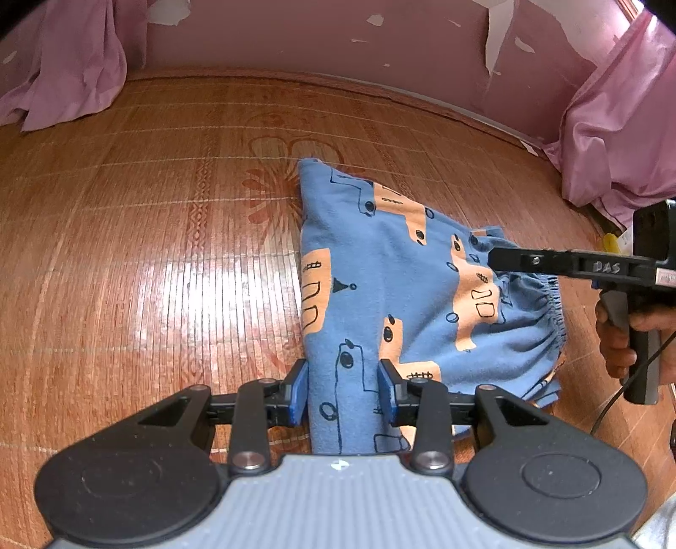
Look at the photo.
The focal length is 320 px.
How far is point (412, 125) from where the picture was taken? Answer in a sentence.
Relative to the camera, point (412, 125) sits at a depth of 43.3 cm.
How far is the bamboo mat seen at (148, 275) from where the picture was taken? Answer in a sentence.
Relative to the camera, the bamboo mat seen at (148, 275) sits at a depth of 18.1 cm.
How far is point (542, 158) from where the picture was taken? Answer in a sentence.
Relative to the camera, point (542, 158) sits at a depth of 63.8 cm.
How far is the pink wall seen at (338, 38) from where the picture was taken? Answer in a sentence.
Relative to the camera, the pink wall seen at (338, 38) sits at a depth of 42.4 cm.
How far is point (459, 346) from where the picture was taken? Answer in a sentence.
Relative to the camera, point (459, 346) sits at a depth of 17.5 cm.
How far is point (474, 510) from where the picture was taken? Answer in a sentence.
Relative to the camera, point (474, 510) sits at a depth of 4.4 cm.
